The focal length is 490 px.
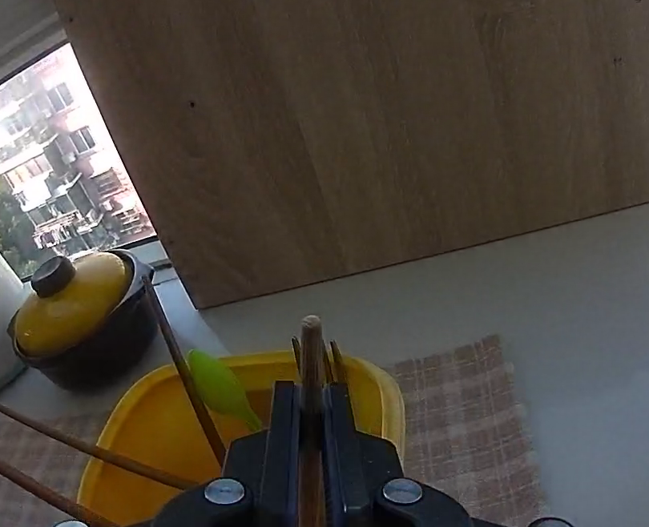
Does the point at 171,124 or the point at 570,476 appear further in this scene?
the point at 171,124

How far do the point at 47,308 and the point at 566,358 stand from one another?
18.40 inches

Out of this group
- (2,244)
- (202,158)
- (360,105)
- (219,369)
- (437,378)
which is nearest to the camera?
(219,369)

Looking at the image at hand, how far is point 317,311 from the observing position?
46.3 centimetres

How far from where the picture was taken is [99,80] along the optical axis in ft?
1.298

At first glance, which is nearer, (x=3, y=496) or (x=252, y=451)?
(x=252, y=451)

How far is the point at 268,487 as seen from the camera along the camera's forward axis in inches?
3.27

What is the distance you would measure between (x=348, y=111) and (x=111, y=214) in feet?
1.269

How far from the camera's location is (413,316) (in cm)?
42.2

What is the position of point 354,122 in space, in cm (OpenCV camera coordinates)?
(2.6, -12.1, 40.9)

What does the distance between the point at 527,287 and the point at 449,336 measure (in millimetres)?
85

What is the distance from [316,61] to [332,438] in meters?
0.349

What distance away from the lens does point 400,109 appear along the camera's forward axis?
40.1 centimetres

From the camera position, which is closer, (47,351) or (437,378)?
(437,378)

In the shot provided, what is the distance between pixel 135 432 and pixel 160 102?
0.961 ft

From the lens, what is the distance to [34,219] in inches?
24.77

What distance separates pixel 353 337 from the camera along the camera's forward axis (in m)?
0.424

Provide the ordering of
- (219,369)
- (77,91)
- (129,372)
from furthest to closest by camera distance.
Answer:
(77,91), (129,372), (219,369)

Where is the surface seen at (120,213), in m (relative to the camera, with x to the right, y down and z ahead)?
(-0.275, -0.068, 0.626)

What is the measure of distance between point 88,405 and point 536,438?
0.417 m

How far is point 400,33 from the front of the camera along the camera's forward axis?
1.205 feet

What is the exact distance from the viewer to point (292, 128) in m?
0.415

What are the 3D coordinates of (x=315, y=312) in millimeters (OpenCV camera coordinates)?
(-9, 47, 466)
